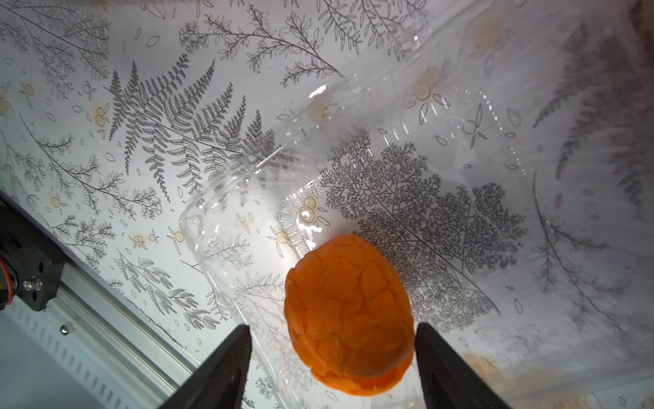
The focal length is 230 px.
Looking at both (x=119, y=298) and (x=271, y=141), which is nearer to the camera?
(x=271, y=141)

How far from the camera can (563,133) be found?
0.115 m

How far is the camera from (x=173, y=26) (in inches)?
6.07

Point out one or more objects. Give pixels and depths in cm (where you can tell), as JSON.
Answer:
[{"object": "single orange", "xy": [348, 312], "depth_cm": 8.8}, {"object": "open clear container", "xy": [248, 198]}]

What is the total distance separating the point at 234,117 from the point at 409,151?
0.115m

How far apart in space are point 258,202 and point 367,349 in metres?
0.111

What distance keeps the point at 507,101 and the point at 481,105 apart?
0.038 feet

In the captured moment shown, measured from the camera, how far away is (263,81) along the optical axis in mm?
146

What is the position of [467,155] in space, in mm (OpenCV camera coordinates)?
(76, -26, 127)

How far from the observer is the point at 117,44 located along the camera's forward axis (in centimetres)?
16.6

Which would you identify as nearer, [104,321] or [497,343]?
[497,343]

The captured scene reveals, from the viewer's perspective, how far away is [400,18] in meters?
0.124

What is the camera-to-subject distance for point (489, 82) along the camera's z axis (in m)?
0.119

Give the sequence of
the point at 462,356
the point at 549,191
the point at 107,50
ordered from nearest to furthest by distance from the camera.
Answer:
1. the point at 549,191
2. the point at 462,356
3. the point at 107,50

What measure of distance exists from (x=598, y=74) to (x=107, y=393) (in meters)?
0.440

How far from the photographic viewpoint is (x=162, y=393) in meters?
0.212

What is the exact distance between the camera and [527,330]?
133 millimetres

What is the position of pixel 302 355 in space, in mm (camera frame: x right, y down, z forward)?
(-11, 57, 94)
